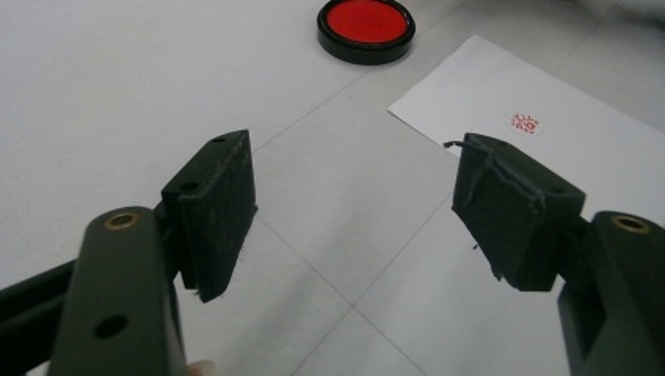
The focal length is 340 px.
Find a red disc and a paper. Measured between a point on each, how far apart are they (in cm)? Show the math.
Red disc: at (366, 21), depth ≈ 23.5 cm
Paper: at (488, 96), depth ≈ 21.7 cm
Difference in the image plane ≈ 9.6 cm
Depth difference = 23.5 − 21.7 = 1.8 cm
Distance = √(difference in the image plane² + depth difference²) = √(9.6² + 1.8²) = 9.8 cm
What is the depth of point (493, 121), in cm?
20.5
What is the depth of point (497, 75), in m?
0.228
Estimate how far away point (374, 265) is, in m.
0.151
